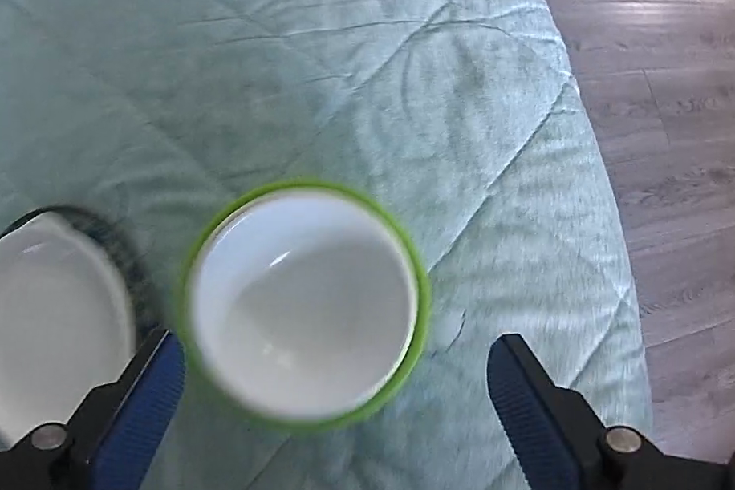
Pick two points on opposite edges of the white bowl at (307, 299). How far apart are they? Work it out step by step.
Physical size ≈ 11.3 cm
Edges: (232, 401), (380, 209)
Apparent size = √((380 - 232)² + (401 - 209)²) = 242 px
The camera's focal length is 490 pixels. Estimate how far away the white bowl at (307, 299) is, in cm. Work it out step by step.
Depth = focal length · physical size / apparent size = 490 · 11.3 / 242 = 22.9 cm
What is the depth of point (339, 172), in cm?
30.5
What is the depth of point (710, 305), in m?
0.681
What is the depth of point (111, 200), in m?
0.320
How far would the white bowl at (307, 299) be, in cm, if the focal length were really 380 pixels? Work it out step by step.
Depth = focal length · physical size / apparent size = 380 · 11.3 / 242 = 17.7 cm
